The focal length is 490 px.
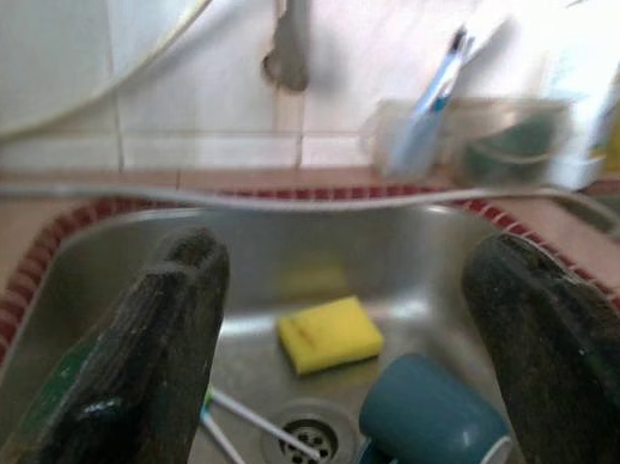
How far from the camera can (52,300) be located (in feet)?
1.108

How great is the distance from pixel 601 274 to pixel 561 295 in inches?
14.12

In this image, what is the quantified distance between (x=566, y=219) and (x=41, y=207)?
1.584 ft

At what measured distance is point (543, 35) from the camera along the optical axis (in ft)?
1.779

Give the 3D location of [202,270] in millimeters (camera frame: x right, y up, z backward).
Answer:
(-18, -6, -81)

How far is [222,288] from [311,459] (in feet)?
1.163

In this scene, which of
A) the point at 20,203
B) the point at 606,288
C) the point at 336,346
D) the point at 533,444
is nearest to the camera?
the point at 533,444

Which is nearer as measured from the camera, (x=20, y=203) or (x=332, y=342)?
(x=20, y=203)

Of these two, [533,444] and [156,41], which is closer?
[533,444]

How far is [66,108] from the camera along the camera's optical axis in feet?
1.481

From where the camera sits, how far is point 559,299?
74mm

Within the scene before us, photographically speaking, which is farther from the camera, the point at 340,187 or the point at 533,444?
the point at 340,187

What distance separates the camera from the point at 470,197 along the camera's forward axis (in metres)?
0.492

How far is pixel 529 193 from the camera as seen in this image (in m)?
0.500

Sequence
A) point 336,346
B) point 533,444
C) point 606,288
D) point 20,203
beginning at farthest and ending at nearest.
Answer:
point 336,346, point 20,203, point 606,288, point 533,444

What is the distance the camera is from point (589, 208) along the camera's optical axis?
1.729ft

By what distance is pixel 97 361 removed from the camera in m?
0.061

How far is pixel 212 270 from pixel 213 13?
42.6 cm

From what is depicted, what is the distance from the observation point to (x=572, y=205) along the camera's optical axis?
1.691 feet

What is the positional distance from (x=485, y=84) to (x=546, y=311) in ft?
1.776

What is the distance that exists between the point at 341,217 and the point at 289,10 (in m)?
0.201

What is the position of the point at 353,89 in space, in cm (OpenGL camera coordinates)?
(4.7, 15.6, -51.9)

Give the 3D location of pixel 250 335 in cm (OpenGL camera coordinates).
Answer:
(-6.1, -10.7, -49.9)
